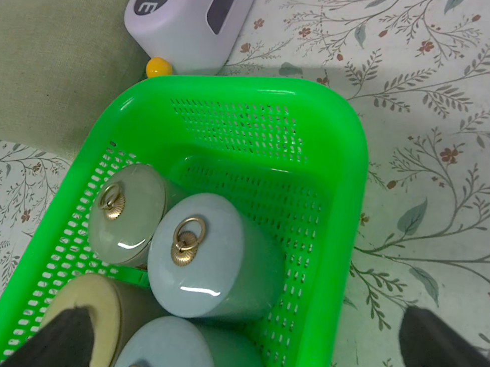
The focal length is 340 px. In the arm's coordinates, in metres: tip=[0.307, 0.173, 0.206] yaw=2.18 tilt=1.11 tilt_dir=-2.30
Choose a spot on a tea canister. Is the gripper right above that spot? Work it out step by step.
Tea canister: pixel (214, 267)
Spot straight below the gripper: (333, 354)
Error right in the image ≈ -0.069 m
Error up in the image ≈ 0.046 m
Image right, in the arm's axes = (cos(yaw), sin(yaw)) = (cos(2.18), sin(2.18)) = (-0.572, 0.820)
Image up, in the arm's axes = (-sin(yaw), cos(yaw)) = (-0.820, -0.572)
Move = error right × image right + error up × image up = -0.069 × (-0.572, 0.820) + 0.046 × (-0.820, -0.572) = (0.002, -0.083) m
Goal = tip + move = (0.307, 0.173) + (0.002, -0.083) = (0.309, 0.090) m
Length of the move = √(0.002² + (-0.083)²) = 0.083 m
Lined up (within 0.02 m)? 0.083 ≥ 0.02, so no
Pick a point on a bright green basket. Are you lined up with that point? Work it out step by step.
Bright green basket: pixel (264, 142)
Spot straight below the gripper: (333, 354)
Error right in the image ≈ -0.053 m
Error up in the image ≈ 0.166 m
Image right, in the arm's axes = (cos(yaw), sin(yaw)) = (cos(2.18), sin(2.18)) = (-0.572, 0.820)
Image up, in the arm's axes = (-sin(yaw), cos(yaw)) = (-0.820, -0.572)
Move = error right × image right + error up × image up = -0.053 × (-0.572, 0.820) + 0.166 × (-0.820, -0.572) = (-0.106, -0.138) m
Goal = tip + move = (0.307, 0.173) + (-0.106, -0.138) = (0.201, 0.035) m
Length of the move = √((-0.106)² + (-0.138)²) = 0.174 m
Lined up (within 0.02 m)? 0.174 ≥ 0.02, so no
